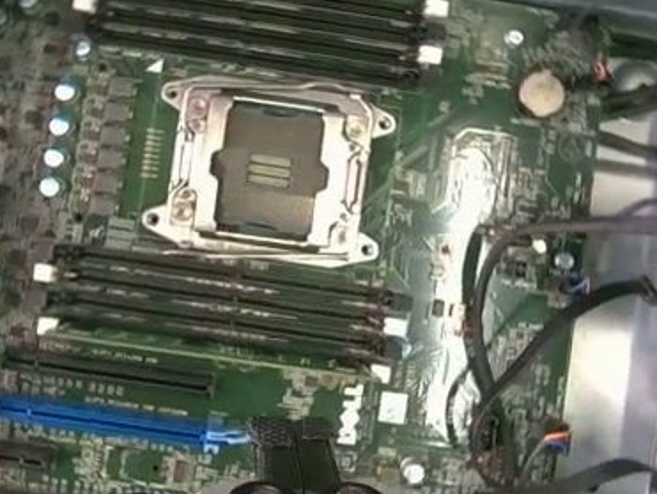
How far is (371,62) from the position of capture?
30.4cm

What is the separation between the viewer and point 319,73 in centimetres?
30.1

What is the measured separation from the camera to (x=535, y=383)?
1.053 ft

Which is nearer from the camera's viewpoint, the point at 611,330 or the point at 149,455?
the point at 149,455

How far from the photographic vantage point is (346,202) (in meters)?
0.304

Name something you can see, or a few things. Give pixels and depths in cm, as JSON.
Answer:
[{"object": "processor socket", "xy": [264, 167], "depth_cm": 30.0}]

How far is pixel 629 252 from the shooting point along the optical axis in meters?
0.336

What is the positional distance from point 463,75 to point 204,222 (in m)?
0.131

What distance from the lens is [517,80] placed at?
314mm

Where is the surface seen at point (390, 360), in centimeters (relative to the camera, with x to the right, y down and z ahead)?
(2.5, 4.7, 30.4)

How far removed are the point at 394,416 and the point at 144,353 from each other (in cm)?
11.2

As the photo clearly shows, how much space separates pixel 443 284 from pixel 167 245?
0.122 meters

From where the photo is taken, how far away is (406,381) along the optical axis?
315mm

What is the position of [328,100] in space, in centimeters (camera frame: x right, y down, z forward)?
(0.0, -6.4, 30.3)

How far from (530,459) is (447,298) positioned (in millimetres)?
76

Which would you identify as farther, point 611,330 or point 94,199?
point 611,330

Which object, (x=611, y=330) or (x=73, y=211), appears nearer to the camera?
(x=73, y=211)

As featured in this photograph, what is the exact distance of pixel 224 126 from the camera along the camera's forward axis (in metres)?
0.294
